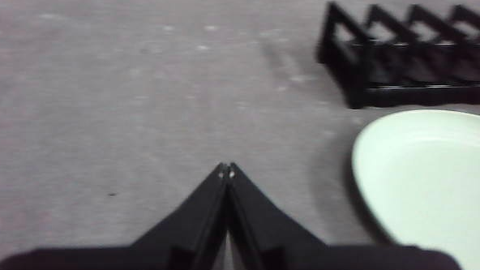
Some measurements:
For alignment with the green plate @ (427,186), how should the TCP move across and up or down in its own frame?
Right 0.159 m, down 0.094 m
how far forward must the claw go to be level with the green plate @ (427,186)
0.135 m
